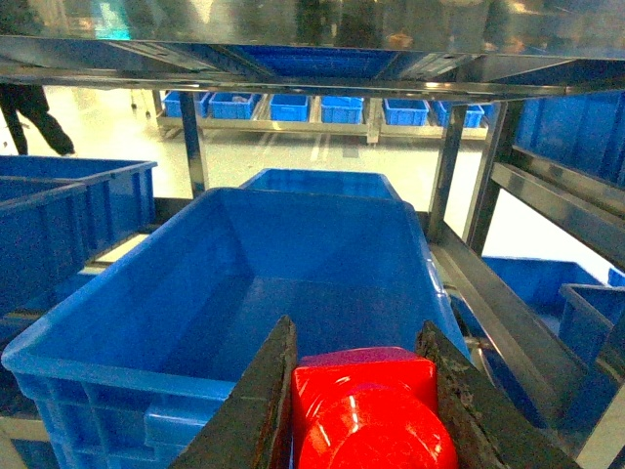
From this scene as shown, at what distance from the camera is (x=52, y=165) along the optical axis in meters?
1.042

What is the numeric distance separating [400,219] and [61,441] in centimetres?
48.5

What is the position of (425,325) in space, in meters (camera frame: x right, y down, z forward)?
(0.027, 0.020, 0.096)

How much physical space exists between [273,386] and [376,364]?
2.0 cm

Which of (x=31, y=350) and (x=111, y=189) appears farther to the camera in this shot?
(x=111, y=189)

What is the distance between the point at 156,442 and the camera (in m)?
0.249

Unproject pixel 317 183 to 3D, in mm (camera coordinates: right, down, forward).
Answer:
(2, -163, 1040)

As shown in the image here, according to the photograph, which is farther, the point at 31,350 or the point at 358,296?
the point at 358,296

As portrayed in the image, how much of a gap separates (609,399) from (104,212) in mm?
923

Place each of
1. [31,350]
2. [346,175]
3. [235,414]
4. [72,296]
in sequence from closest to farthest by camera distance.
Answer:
[235,414] → [31,350] → [72,296] → [346,175]

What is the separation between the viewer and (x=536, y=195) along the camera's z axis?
2.510 feet

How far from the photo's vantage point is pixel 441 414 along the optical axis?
78 mm

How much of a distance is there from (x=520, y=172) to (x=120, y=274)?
0.798m

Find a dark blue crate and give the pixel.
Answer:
[294, 265]

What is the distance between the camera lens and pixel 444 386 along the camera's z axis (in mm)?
78

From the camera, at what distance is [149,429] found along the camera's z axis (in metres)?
0.246

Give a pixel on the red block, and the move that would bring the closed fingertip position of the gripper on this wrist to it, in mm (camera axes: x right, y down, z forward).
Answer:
(366, 411), offset (-1, 5, -35)

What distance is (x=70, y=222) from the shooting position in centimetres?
72.7

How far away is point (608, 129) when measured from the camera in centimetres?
68.1
